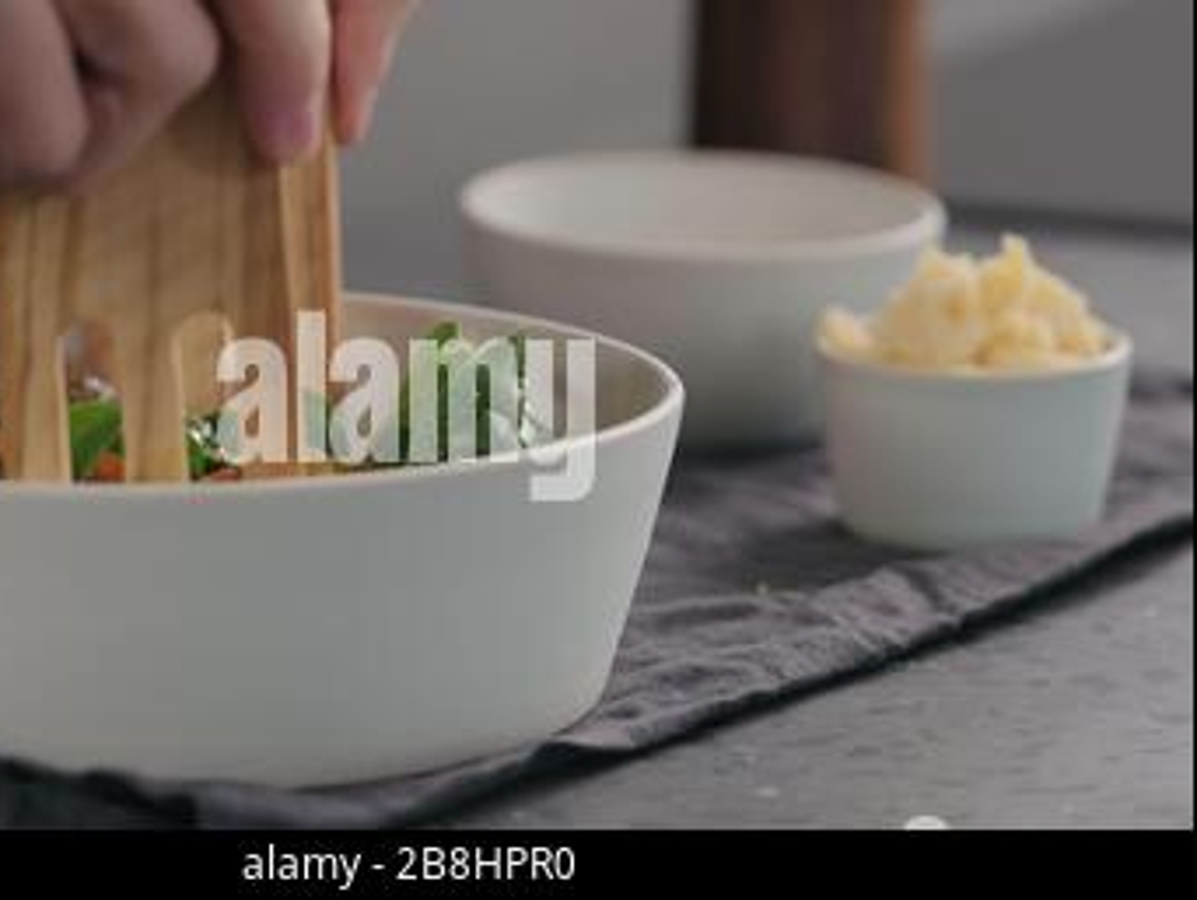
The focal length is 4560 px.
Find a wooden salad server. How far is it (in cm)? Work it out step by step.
Pixel: (155, 285)
Endpoints: (1, 414), (330, 141)
Size in pixels = √((330 - 1)² + (414 - 141)²) = 428 px
Real size ≈ 10.0 cm
Distance = focal length · real size / size in pixels = 4560 · 10.0 / 428 = 106.5 cm
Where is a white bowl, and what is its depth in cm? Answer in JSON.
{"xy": [166, 579], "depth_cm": 101.0}
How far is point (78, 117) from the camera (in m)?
1.022
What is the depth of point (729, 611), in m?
1.195
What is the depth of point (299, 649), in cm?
102.7
